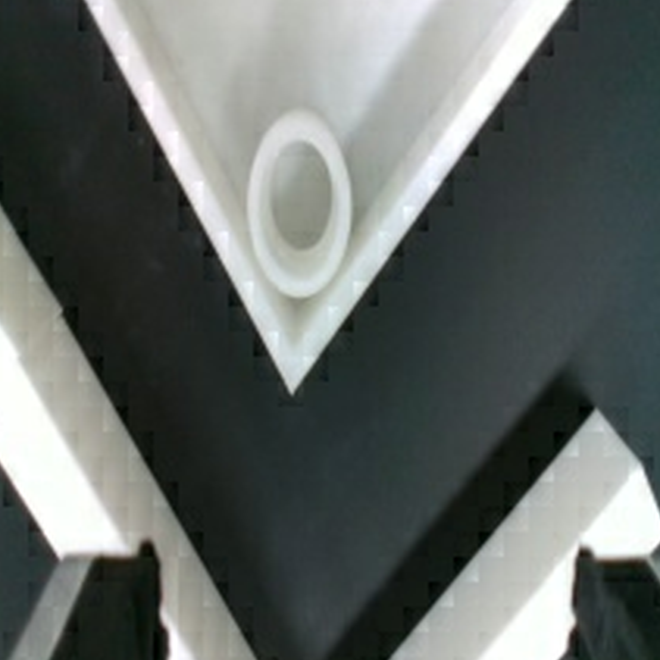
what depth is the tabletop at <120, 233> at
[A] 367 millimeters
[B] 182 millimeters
B
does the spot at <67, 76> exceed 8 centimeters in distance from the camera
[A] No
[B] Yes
B
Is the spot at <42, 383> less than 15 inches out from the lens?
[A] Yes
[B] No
A
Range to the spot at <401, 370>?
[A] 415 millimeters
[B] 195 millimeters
B
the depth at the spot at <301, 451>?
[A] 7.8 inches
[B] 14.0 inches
A
